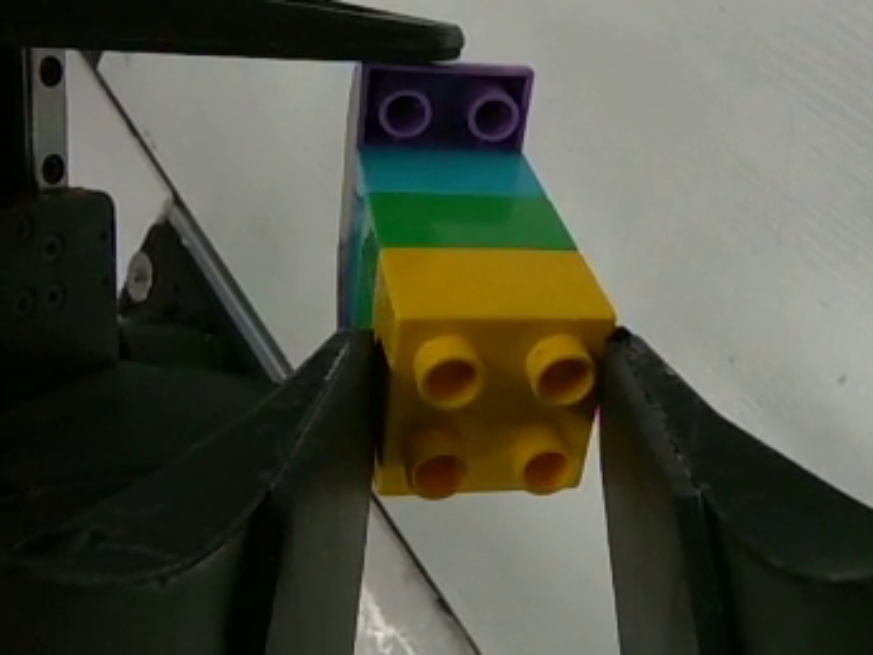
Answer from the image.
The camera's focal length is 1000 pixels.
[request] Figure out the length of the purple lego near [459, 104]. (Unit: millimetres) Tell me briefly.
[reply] Measured end to end, the purple lego near [459, 104] is approximately 30 millimetres.
